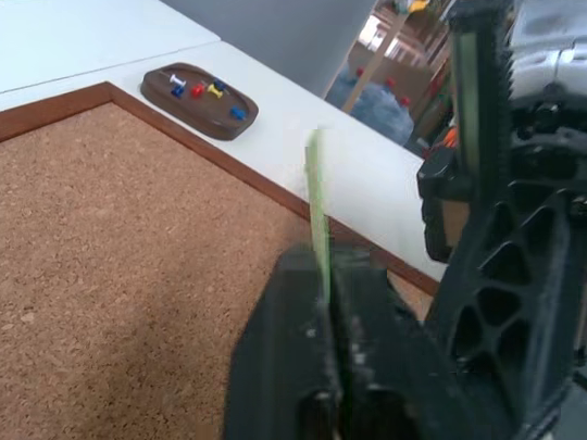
[request] point <185, 215> vs point <116, 255>, which is further away
[reply] Point <185, 215>.
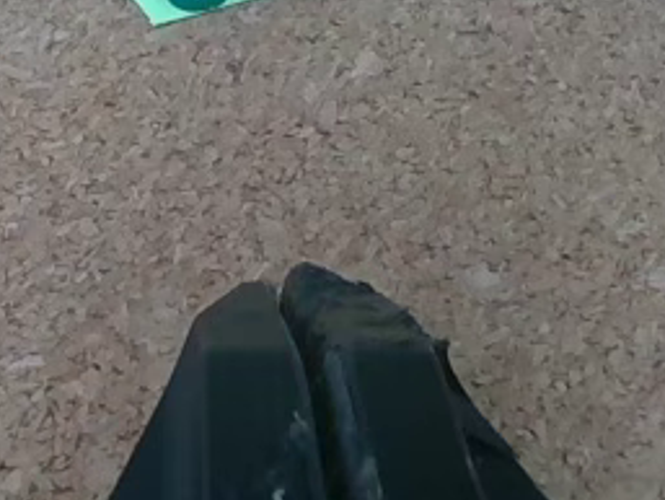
[request] point <544, 231> vs point <366, 433>, which is further away
[reply] Point <544, 231>.
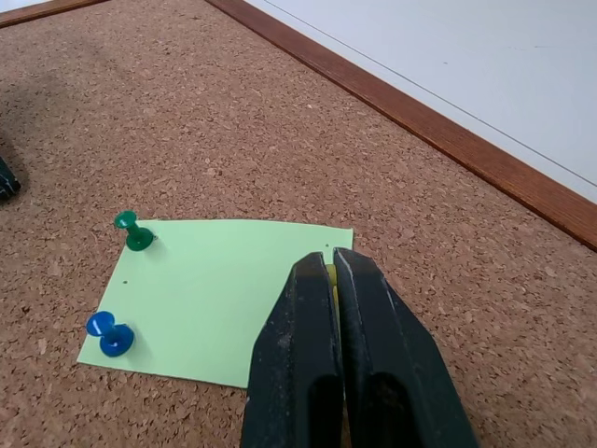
[request] point <168, 142> vs the blue pushpin at <111, 334>, which is further away
[reply] Point <168, 142>.
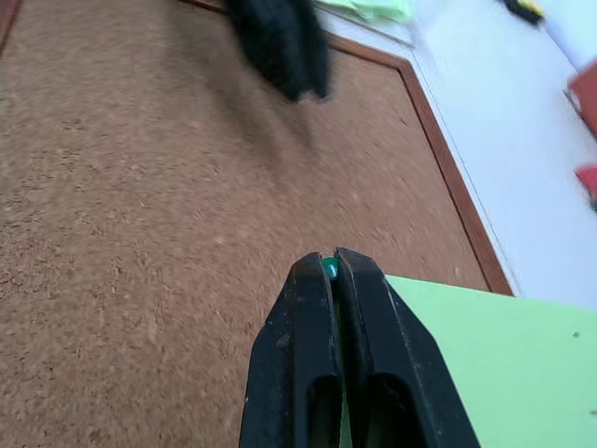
[request] point <141, 351> vs point <264, 267>, which is further away
[reply] Point <264, 267>.
